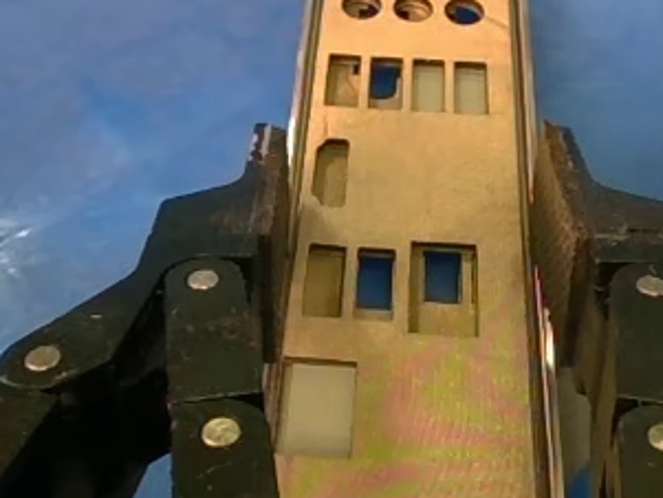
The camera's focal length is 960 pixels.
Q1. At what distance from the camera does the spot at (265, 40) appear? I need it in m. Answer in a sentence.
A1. The spot at (265, 40) sits about 0.227 m away.

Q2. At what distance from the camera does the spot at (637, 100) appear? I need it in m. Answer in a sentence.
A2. The spot at (637, 100) sits about 0.216 m away.

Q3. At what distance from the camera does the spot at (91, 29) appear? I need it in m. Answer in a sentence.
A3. The spot at (91, 29) sits about 0.233 m away.

